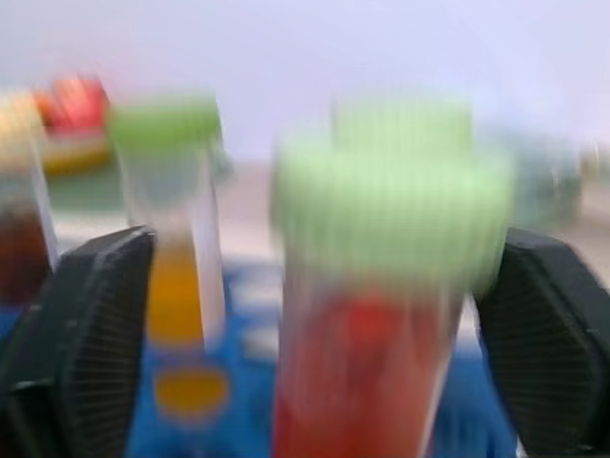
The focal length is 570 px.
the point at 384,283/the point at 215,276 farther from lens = the point at 215,276
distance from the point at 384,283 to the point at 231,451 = 3.5 inches
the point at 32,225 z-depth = 7.9 inches
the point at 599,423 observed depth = 2.6 inches
